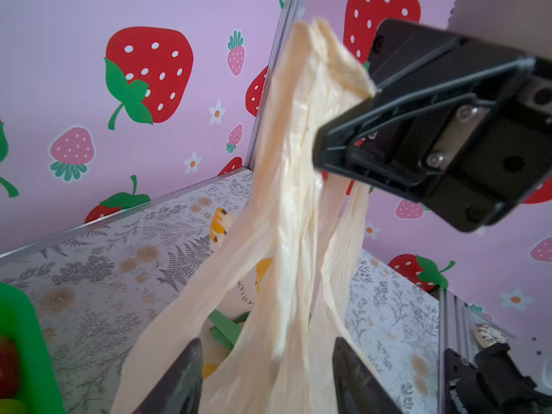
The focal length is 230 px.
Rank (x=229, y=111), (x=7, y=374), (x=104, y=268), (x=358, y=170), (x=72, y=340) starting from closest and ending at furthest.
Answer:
1. (x=358, y=170)
2. (x=7, y=374)
3. (x=72, y=340)
4. (x=104, y=268)
5. (x=229, y=111)

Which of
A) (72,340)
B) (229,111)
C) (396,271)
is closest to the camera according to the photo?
(72,340)

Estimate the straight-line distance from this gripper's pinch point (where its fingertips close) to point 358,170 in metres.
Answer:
0.082

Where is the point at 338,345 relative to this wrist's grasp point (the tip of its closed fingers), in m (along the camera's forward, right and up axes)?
(-0.006, 0.027, 0.006)

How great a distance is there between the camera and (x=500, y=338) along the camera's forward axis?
0.555 metres

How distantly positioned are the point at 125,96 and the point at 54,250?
0.295 meters

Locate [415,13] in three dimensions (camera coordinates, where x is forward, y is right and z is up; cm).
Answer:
(53.8, 30.6, 39.7)

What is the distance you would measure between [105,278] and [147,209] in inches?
7.51

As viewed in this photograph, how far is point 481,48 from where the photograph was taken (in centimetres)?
10.0

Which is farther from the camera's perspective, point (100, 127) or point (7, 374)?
point (100, 127)

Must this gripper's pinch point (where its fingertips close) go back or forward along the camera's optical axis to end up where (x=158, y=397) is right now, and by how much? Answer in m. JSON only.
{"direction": "back", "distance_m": 0.030}

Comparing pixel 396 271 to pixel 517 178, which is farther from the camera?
pixel 396 271

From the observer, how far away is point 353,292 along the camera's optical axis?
1.855 feet

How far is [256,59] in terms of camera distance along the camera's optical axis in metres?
0.676

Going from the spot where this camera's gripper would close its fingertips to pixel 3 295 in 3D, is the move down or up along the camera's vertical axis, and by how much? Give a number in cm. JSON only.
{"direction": "down", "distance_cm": 4.0}

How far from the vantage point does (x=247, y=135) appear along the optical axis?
2.705ft

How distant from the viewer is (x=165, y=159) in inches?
22.91

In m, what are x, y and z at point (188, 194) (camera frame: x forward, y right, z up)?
(0.643, -0.248, 0.032)

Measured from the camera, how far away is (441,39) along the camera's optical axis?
0.109 metres

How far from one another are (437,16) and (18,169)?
0.833 meters

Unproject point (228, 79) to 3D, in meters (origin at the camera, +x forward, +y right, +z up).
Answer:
(0.625, -0.129, 0.316)

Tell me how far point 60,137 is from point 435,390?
807mm

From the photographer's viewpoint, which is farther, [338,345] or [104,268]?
[104,268]

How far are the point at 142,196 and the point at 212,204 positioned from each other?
17.2cm

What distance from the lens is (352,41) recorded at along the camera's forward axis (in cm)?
61.7

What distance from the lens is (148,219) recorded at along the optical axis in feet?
1.737

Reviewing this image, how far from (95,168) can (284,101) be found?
517 mm
